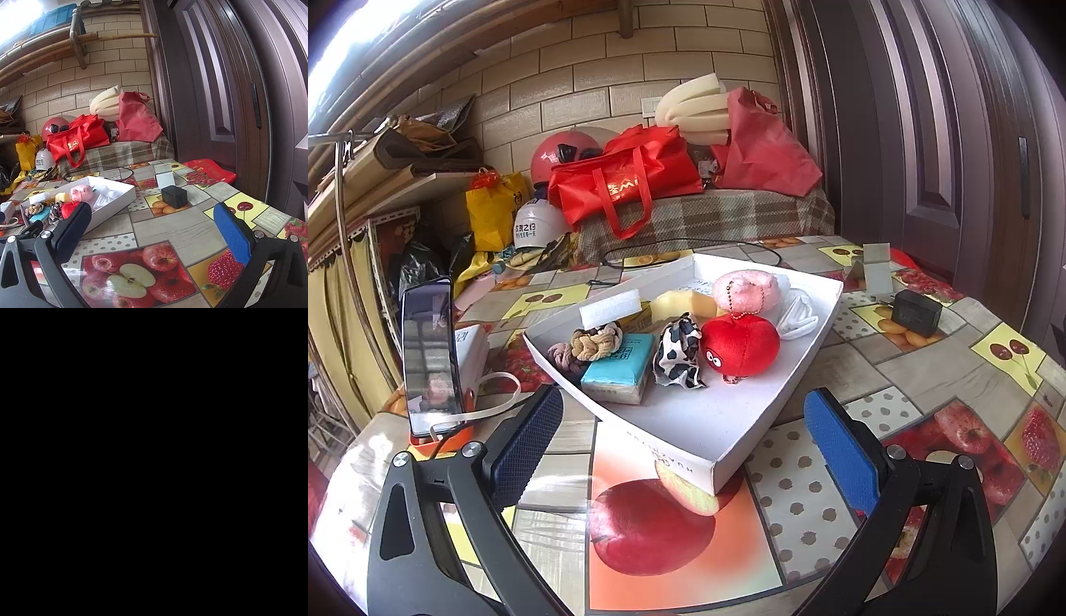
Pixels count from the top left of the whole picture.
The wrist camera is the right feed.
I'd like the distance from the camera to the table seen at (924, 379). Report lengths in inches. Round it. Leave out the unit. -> 8
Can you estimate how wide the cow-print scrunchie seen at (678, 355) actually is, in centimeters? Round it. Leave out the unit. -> 4
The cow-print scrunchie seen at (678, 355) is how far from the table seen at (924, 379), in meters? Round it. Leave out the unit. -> 0.24
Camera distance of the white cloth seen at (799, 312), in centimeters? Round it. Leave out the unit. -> 28
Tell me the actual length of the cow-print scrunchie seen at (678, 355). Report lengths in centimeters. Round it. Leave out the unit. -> 6
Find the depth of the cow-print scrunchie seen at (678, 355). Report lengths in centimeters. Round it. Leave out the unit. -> 23
